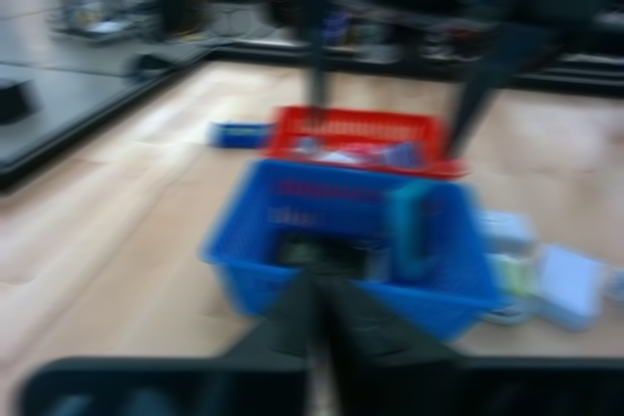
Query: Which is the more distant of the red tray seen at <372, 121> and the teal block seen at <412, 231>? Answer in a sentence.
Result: Between the red tray seen at <372, 121> and the teal block seen at <412, 231>, the greater distance from the camera belongs to the red tray.
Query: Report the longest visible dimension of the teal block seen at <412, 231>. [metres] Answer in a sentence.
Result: From one end to the other, the teal block seen at <412, 231> is roughly 0.069 m.
